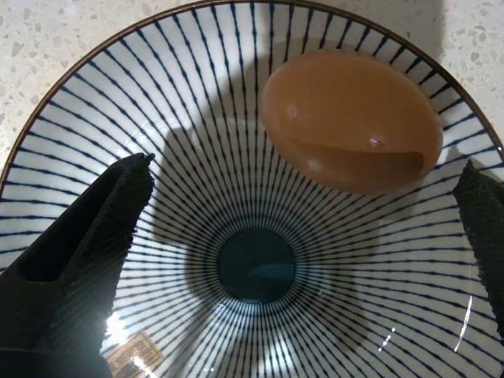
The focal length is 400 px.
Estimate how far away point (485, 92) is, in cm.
15.7
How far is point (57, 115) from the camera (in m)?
0.13
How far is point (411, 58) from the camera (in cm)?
12.8
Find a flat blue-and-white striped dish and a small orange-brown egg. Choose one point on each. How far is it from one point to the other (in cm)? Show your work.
Flat blue-and-white striped dish: pixel (53, 157), depth ≈ 13.9 cm
Small orange-brown egg: pixel (351, 119), depth ≈ 12.0 cm
Gap across the image ≈ 10.0 cm
Depth gap = 13.9 − 12.0 = 1.9 cm
Distance = √(gap across the image² + depth gap²) = √(10.0² + 1.9²) = 10.2 cm
